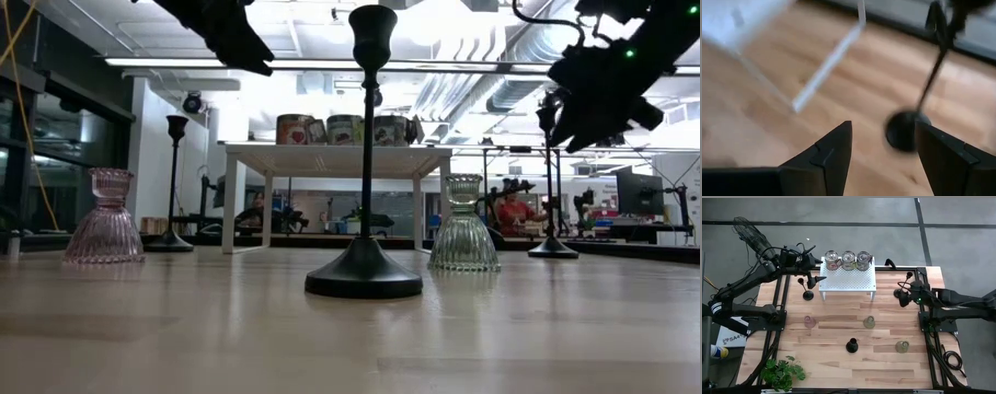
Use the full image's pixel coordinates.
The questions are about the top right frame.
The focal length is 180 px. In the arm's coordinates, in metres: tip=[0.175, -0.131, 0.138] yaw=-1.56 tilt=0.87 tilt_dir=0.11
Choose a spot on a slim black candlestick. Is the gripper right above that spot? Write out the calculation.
Slim black candlestick: at (902, 130)
Spot straight below the gripper: (890, 164)
Error right in the image: about 0.020 m
Error up in the image: about 0.048 m
Image right, in the arm's axes = (cos(yaw), sin(yaw)) = (cos(-1.56), sin(-1.56)) = (0.011, -1.000)
Image up, in the arm's axes = (-sin(yaw), cos(yaw)) = (1.000, 0.011)
Move = error right * image right + error up * image up = 0.020 * (0.011, -1.000) + 0.048 * (1.000, 0.011) = (0.048, -0.019) m
Goal = tip + move = (0.175, -0.131) + (0.048, -0.019) = (0.223, -0.150) m
Length of the move = sqrt(0.048^2 + (-0.019)^2) = 0.052 m
Lined up (within 0.02 m)? 0.052 >= 0.02, so no
